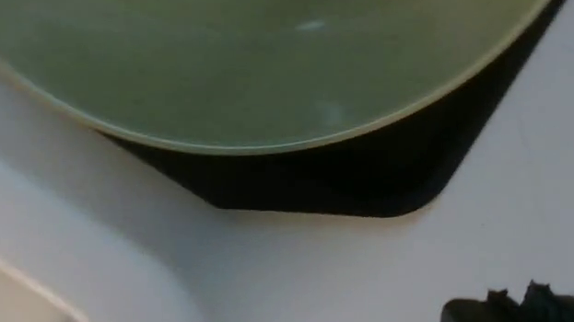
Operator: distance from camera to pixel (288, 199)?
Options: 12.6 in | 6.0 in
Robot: 12.6 in
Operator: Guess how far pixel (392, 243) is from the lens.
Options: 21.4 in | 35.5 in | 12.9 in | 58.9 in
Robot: 12.9 in
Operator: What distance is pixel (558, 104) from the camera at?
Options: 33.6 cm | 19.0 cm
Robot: 33.6 cm
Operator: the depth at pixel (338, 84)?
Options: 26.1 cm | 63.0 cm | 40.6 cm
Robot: 26.1 cm
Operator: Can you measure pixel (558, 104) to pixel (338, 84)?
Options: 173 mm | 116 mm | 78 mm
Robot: 116 mm
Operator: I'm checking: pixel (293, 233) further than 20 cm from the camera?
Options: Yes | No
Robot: Yes
